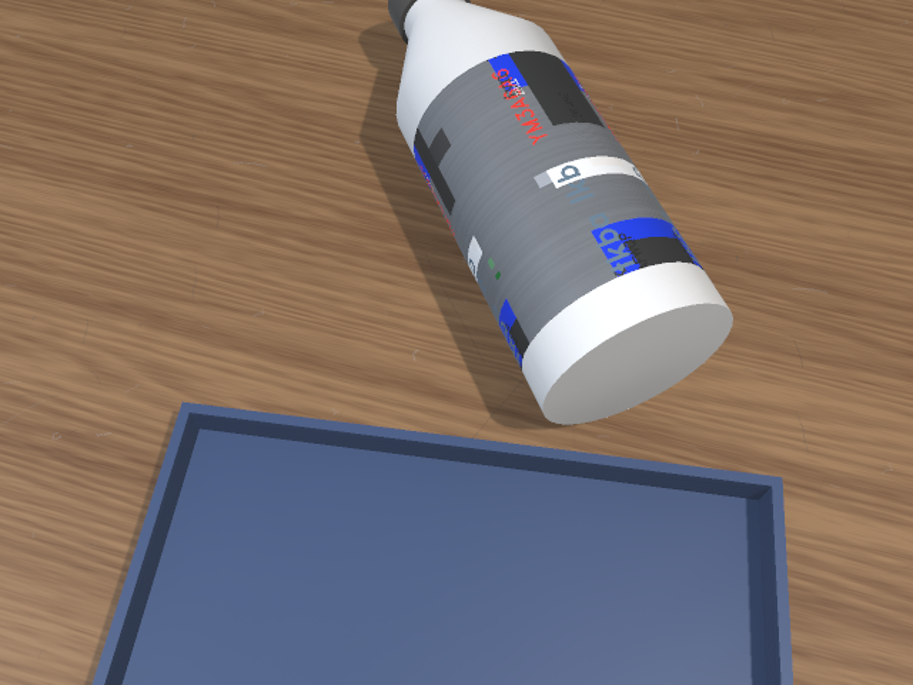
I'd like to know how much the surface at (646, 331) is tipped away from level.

90°.

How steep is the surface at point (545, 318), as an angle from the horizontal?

53°.

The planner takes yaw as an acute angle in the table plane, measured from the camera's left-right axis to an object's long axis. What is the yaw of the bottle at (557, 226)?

68°.

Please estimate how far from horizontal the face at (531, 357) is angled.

77°.

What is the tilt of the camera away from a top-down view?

29°.

